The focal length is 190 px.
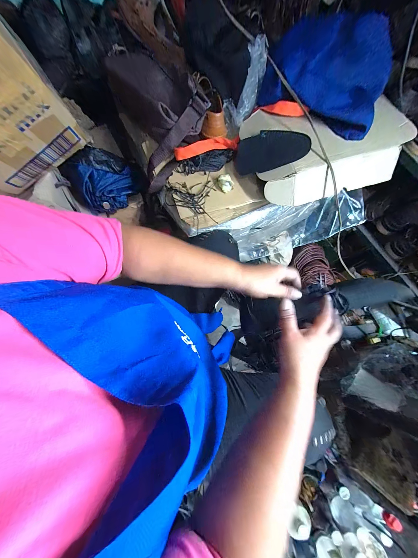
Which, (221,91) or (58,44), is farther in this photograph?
(58,44)

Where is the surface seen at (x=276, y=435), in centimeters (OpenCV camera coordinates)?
(8.2, 19.0, 22.9)

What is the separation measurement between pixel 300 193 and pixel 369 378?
1.595 feet

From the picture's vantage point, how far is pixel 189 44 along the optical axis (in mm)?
487

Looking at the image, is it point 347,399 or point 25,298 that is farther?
point 347,399

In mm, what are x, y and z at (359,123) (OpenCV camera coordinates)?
(311, -320, 389)

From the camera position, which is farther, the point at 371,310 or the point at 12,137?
the point at 371,310

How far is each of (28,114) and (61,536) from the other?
1.613ft

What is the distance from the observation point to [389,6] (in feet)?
1.47

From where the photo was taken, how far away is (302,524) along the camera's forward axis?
0.53 meters

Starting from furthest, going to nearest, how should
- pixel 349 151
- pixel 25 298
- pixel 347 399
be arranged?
1. pixel 347 399
2. pixel 349 151
3. pixel 25 298

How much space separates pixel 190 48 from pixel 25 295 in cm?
70.9

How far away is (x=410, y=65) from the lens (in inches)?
17.55

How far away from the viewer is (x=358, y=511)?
1.815 feet

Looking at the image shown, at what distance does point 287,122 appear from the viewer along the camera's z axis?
0.44m

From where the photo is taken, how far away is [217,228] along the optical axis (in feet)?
1.56

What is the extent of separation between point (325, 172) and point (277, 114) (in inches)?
6.95

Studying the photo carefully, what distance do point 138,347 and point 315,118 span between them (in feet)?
1.91

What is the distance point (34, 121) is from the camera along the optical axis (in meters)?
0.31

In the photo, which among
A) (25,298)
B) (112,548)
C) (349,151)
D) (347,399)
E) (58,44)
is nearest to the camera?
(112,548)

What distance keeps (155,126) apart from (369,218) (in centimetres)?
74.4

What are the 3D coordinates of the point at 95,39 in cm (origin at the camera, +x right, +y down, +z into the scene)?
(-35.4, -74.9, 59.0)

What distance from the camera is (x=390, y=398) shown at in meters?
0.44
